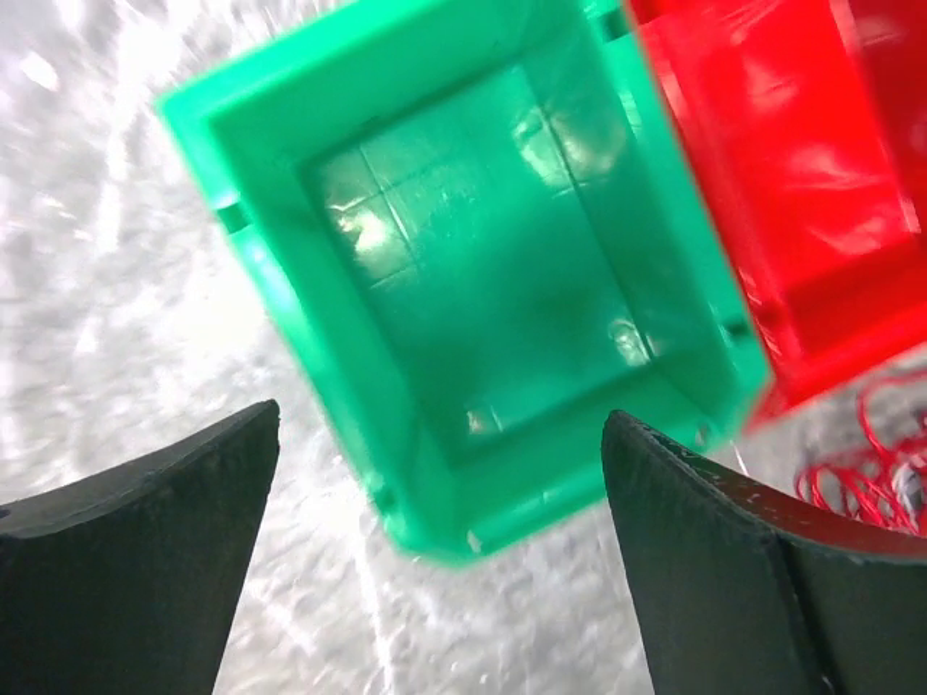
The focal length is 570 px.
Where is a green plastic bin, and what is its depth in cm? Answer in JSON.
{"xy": [449, 187], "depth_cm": 22.5}
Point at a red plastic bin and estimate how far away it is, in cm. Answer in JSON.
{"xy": [764, 86], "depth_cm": 22.1}
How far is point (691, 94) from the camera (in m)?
0.221
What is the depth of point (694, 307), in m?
0.166
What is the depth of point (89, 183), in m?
0.222
